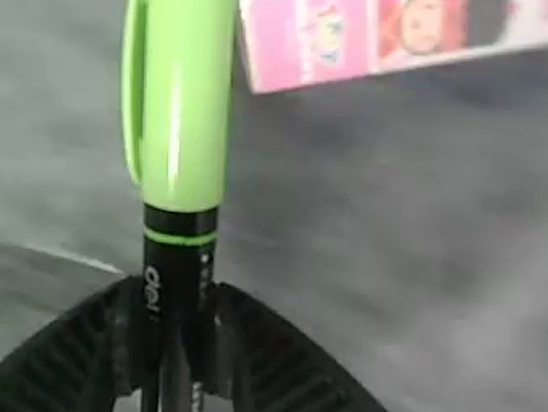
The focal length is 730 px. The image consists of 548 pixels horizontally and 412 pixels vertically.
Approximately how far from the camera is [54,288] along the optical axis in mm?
132

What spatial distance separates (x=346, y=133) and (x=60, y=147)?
0.160 ft

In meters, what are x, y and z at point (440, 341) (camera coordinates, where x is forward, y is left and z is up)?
(0.143, -0.031, -0.025)

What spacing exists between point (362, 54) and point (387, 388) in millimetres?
69

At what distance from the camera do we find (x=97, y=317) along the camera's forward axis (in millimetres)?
115

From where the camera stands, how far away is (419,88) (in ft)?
0.406

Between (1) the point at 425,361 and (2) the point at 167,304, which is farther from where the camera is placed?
(1) the point at 425,361

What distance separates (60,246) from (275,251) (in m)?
0.039

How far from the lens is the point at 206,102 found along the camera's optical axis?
0.104 meters

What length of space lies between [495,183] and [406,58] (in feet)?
0.110

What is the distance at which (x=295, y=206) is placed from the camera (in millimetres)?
130

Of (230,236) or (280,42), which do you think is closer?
(280,42)

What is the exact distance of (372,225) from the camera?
0.133 m

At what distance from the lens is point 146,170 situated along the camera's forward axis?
0.110m

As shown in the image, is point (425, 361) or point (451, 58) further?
point (425, 361)

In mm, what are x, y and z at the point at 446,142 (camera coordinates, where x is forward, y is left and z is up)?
(128, -29, 11)

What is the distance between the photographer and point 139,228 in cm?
12.9
